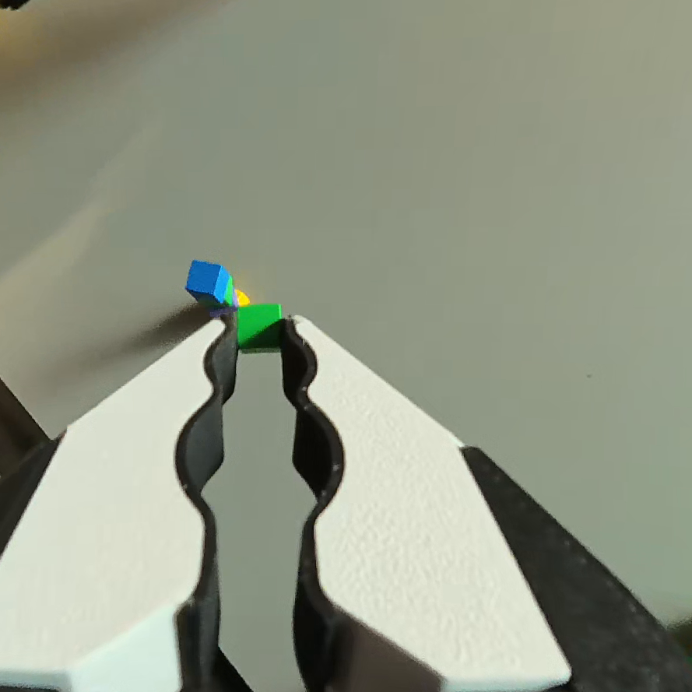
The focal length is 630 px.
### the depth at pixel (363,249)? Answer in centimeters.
23.5 centimeters

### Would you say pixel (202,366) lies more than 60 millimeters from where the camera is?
yes

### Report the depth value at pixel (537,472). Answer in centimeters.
21.3 centimeters

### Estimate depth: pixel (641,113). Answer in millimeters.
238 millimeters

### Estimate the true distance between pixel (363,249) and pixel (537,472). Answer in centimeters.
9.7 centimeters

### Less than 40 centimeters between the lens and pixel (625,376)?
yes

